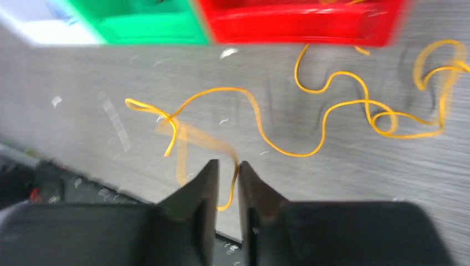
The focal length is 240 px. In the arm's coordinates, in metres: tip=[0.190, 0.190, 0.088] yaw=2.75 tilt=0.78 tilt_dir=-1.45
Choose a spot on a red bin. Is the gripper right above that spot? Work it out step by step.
Red bin: at (249, 21)
Spot straight below the gripper: (266, 139)
Error right in the image ≈ 0.001 m
Error up in the image ≈ 0.090 m
Image right, in the arm's axes = (cos(yaw), sin(yaw)) = (cos(2.75), sin(2.75)) = (-0.924, 0.382)
Image up, in the arm's axes = (-sin(yaw), cos(yaw)) = (-0.382, -0.924)
Move = error right × image right + error up × image up = 0.001 × (-0.924, 0.382) + 0.090 × (-0.382, -0.924) = (-0.035, -0.083) m
New position = tip + move = (0.190, 0.190) + (-0.035, -0.083) = (0.155, 0.107) m
Distance to move = √((-0.035)² + (-0.083)²) = 0.090 m
Lined up (within 0.02 m)? 0.090 ≥ 0.02, so no
